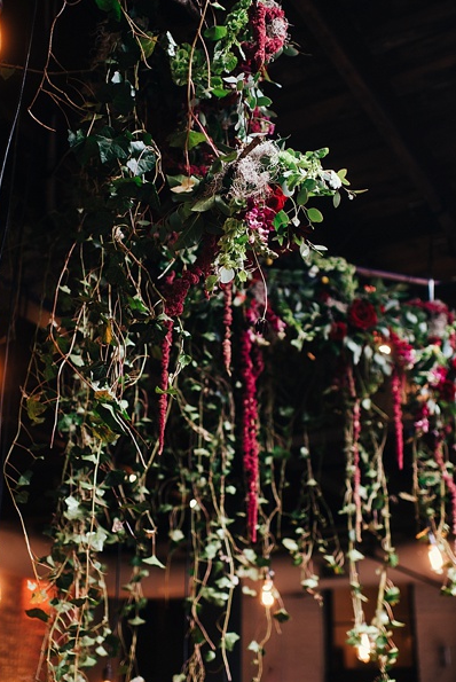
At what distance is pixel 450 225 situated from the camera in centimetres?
345

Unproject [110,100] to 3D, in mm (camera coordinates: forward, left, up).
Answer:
(1581, 241, 493)

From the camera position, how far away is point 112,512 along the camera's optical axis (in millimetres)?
2424

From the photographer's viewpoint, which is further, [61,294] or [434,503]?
[434,503]

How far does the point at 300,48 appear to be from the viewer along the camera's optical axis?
8.43 feet

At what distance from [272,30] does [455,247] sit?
6.92ft

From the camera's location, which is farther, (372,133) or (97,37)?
(372,133)

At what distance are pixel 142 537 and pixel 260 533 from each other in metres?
1.24

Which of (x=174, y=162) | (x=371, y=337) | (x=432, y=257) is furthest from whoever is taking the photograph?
(x=432, y=257)

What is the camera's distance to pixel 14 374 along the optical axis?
291 cm

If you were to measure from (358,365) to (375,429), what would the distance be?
0.42m

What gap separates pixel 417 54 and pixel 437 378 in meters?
1.17

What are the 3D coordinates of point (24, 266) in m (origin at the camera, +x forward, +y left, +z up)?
(2.73, 0.72, 0.26)

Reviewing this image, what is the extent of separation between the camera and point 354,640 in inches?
108

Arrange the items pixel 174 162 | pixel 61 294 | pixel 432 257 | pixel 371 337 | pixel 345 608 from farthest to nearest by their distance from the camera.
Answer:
pixel 345 608 > pixel 432 257 > pixel 371 337 > pixel 61 294 > pixel 174 162

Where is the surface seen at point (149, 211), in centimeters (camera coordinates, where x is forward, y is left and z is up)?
(208, 21, 35)

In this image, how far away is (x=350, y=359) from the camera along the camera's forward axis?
2.94 m

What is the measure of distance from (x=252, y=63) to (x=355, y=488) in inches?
66.9

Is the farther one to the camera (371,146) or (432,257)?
(432,257)

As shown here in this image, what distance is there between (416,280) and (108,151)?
2164 mm

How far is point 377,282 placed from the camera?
121 inches

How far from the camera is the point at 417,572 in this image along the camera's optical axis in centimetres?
650

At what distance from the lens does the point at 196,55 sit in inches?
69.3
